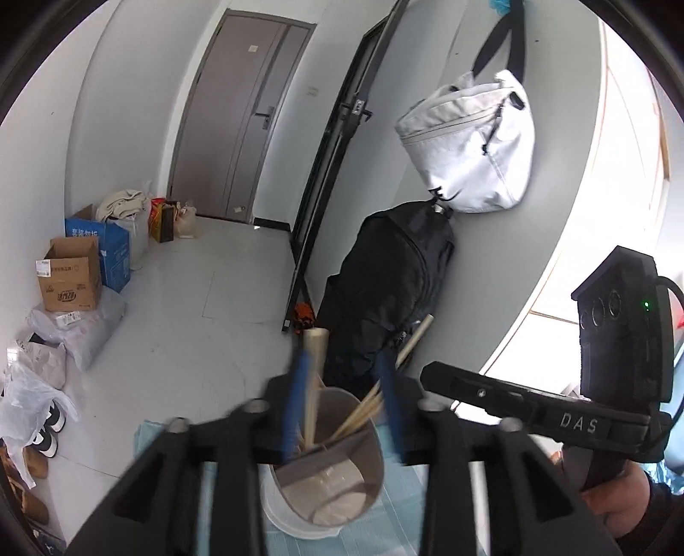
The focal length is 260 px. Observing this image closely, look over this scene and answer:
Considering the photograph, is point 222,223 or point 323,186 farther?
point 222,223

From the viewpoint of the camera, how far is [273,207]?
7.427 feet

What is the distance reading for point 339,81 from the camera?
1.729m

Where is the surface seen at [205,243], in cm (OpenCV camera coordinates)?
(-95.7, -34.5, 166.9)

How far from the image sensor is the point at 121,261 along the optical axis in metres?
0.899

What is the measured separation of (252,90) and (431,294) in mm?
2242

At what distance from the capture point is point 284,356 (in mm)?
1045

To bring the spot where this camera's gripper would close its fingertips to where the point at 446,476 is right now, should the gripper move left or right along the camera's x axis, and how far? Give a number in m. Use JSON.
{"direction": "right", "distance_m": 0.026}

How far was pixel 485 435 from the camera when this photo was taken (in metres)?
0.066

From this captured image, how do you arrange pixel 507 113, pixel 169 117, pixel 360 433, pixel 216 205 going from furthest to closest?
pixel 216 205, pixel 169 117, pixel 507 113, pixel 360 433

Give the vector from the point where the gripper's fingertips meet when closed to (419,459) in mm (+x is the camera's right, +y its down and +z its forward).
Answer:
(24, 17, -64)

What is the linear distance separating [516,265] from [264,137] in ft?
7.237

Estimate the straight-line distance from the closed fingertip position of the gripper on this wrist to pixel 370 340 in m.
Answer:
0.375

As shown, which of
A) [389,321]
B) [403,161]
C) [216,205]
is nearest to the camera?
[389,321]

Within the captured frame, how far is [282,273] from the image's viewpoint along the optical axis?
166.2 cm

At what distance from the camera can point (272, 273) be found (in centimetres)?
161.7

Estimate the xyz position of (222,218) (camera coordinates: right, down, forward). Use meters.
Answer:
(-1.090, -0.676, 2.183)

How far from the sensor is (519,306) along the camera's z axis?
0.345 meters

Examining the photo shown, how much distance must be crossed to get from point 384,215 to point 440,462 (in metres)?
0.501

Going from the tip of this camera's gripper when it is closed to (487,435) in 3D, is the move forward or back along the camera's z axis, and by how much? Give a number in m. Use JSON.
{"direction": "back", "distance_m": 0.064}

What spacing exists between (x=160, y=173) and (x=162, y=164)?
81 millimetres

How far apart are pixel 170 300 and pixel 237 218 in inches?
54.54

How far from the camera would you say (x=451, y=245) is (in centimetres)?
46.7

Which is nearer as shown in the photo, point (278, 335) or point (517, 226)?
point (517, 226)

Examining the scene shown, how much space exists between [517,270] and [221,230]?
2083 millimetres

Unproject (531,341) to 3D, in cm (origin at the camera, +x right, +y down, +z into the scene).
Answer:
(35.3, 9.2, 39.0)

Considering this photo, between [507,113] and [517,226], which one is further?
[517,226]
